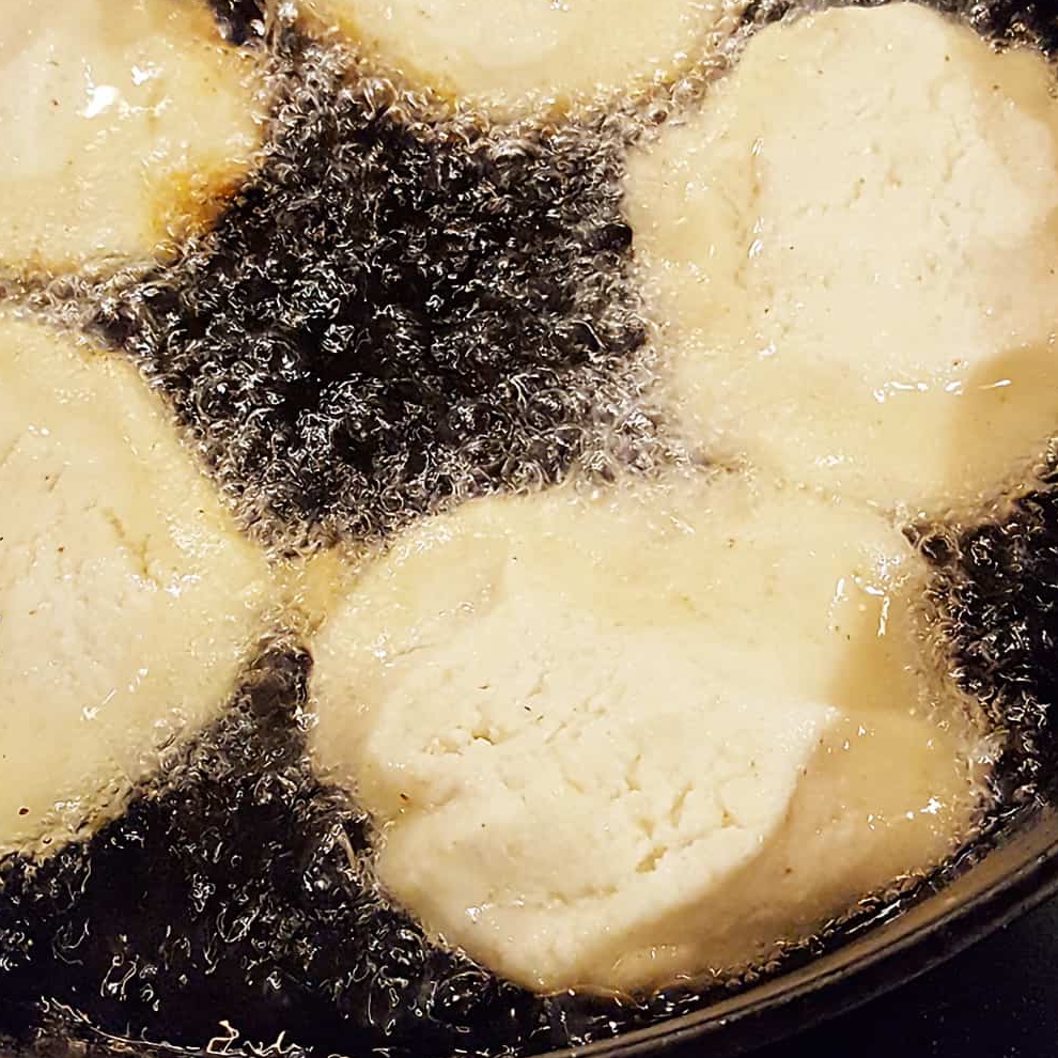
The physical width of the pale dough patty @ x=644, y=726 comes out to 3.7 inches.
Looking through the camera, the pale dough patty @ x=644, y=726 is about 13.2 inches away.
